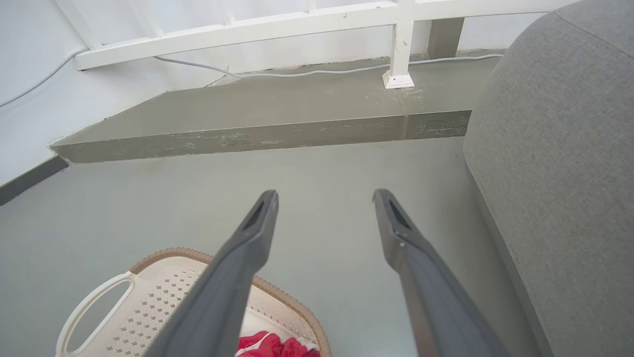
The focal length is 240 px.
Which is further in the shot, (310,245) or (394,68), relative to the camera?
(394,68)

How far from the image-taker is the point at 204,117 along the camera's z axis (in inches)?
26.21

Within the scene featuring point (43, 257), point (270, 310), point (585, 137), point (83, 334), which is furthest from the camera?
point (43, 257)

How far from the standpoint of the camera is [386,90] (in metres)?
0.62

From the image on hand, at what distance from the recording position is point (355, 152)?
23.06 inches

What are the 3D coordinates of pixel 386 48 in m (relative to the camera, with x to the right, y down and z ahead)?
(0.227, -0.418, 0.772)

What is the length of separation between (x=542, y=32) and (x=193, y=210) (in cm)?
63.8

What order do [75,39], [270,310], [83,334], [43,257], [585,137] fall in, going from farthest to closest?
[75,39]
[43,257]
[83,334]
[270,310]
[585,137]

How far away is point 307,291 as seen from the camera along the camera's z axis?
388 millimetres

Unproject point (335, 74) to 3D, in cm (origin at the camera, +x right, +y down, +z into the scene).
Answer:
(6.1, -31.3, 72.7)

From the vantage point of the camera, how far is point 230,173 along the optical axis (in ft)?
1.99

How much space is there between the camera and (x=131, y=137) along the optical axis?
0.65 meters

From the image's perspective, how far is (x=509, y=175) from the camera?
271mm

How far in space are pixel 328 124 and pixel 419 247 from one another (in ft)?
1.72

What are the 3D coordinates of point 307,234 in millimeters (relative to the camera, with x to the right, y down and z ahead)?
(-15, 106, 459)

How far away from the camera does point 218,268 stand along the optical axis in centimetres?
6.7

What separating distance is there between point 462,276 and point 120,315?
0.48 metres

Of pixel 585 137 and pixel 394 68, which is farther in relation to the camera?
pixel 394 68

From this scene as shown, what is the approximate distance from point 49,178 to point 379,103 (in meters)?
1.00

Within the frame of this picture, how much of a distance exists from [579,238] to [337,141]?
0.47m

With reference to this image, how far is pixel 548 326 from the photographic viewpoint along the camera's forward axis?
21.9 centimetres

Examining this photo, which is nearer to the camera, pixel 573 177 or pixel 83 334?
pixel 573 177

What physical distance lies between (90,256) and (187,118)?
0.40m
